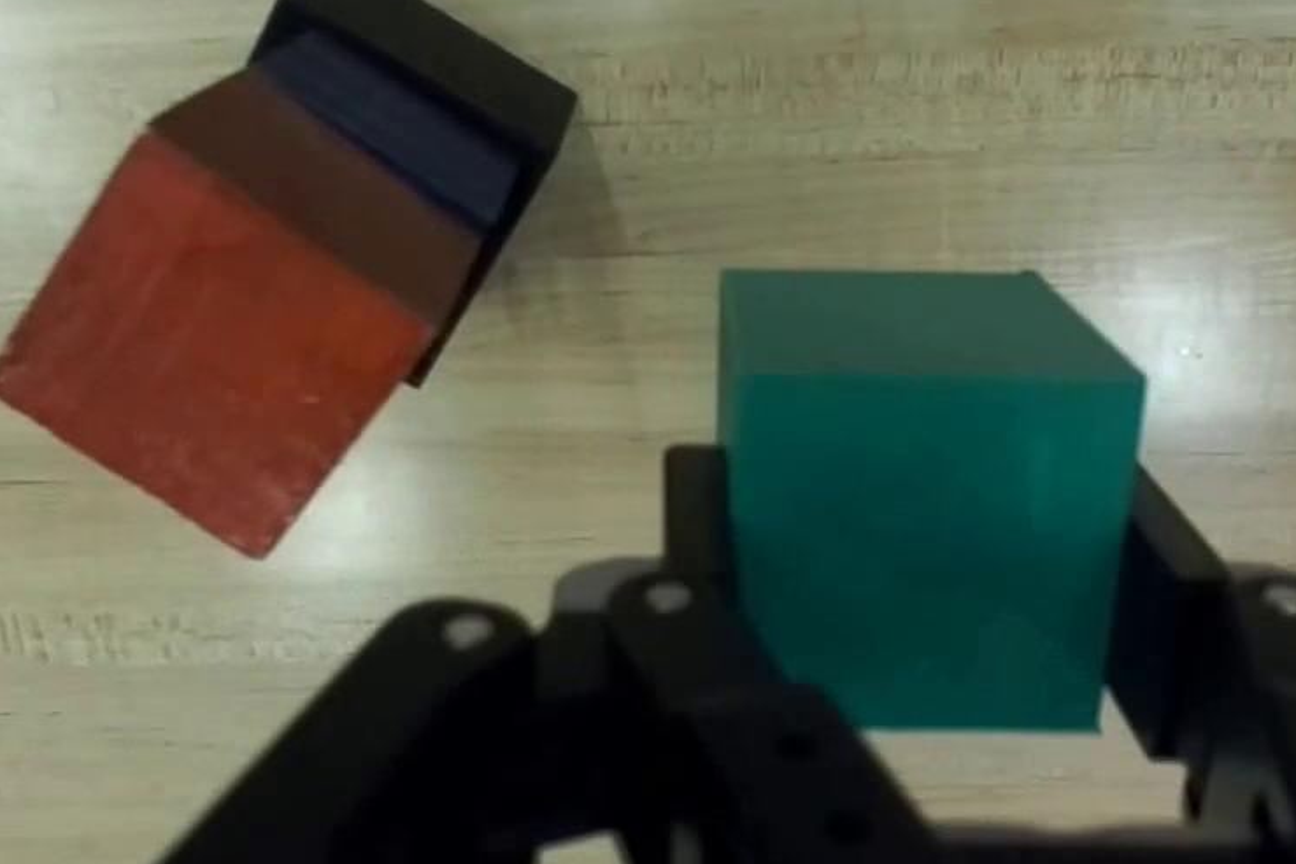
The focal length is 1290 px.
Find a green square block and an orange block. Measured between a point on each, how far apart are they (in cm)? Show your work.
Green square block: pixel (932, 547), depth ≈ 15.2 cm
Orange block: pixel (216, 346), depth ≈ 18.5 cm
Difference across the image ≈ 9.9 cm
Depth difference = 18.5 - 15.2 = 3.3 cm
Total distance = sqrt(difference across the image^2 + depth difference^2) = sqrt(9.9^2 + 3.3^2) = 10.4 cm
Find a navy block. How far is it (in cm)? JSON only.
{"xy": [398, 130], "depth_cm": 24.3}
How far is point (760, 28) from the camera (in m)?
0.33
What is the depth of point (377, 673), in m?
0.11
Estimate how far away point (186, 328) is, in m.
0.18
